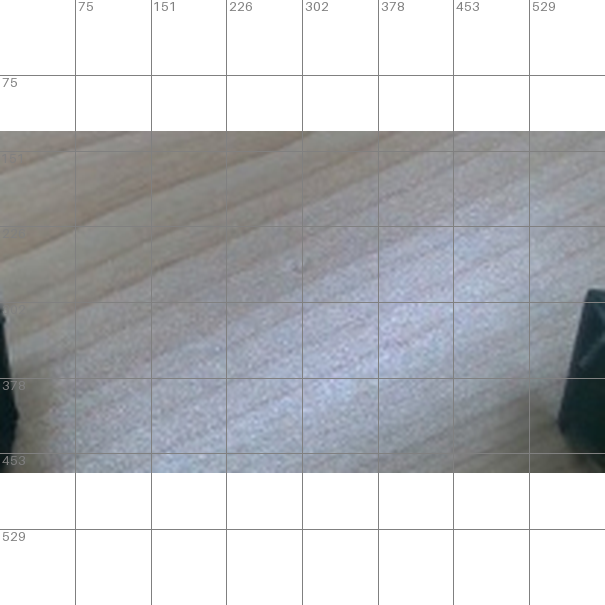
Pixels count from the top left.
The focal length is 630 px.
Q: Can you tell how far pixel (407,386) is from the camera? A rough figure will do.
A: 11 cm
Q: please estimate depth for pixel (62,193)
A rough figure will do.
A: 12 cm
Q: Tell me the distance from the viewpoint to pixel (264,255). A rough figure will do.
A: 12 cm
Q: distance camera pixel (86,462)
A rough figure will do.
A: 10 cm
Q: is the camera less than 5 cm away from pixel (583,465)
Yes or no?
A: no
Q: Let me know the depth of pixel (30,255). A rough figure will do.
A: 11 cm
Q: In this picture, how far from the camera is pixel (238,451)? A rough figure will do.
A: 10 cm
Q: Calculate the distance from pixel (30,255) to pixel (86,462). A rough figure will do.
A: 4 cm
